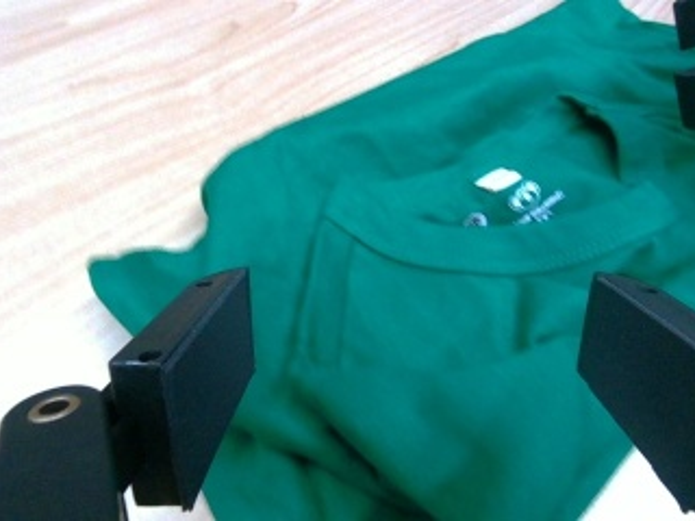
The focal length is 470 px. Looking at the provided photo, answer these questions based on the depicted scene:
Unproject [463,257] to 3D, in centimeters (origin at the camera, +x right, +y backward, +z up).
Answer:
(4.3, -17.1, 0.1)

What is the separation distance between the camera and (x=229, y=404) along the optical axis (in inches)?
3.44

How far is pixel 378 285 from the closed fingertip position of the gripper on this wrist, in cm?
5.2

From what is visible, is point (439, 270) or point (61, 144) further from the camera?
point (61, 144)

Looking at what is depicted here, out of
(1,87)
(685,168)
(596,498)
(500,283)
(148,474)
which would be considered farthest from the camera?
(1,87)

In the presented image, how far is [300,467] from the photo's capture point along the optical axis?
0.132 m

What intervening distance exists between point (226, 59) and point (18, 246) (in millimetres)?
140

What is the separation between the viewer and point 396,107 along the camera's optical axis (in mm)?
204

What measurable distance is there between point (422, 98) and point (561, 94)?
7.0 centimetres

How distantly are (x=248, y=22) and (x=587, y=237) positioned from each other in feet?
0.743

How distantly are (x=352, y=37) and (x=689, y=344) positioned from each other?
0.840ft

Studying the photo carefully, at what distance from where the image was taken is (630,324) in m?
0.081

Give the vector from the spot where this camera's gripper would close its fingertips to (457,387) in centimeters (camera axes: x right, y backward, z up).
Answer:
(1.6, -2.0, -2.9)

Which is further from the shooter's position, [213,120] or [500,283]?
[213,120]

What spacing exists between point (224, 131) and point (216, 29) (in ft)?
0.296

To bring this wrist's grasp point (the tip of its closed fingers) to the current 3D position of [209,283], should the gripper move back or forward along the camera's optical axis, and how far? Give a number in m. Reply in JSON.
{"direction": "back", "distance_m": 0.021}

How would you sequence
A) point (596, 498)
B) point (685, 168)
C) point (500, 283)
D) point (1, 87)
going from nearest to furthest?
point (596, 498)
point (500, 283)
point (685, 168)
point (1, 87)

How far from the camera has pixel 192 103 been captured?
0.237 meters

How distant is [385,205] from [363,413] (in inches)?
3.29

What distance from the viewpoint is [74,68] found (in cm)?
24.9

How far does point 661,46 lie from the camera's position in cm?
26.1

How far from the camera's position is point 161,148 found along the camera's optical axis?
0.713 ft

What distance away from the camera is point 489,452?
124 millimetres

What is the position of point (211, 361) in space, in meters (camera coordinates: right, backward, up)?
(-0.023, -0.080, -0.017)

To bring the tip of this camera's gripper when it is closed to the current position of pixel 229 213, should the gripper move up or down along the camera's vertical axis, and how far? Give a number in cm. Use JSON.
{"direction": "up", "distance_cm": 2.3}

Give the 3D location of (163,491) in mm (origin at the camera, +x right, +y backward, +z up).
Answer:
(-27, -70, -34)
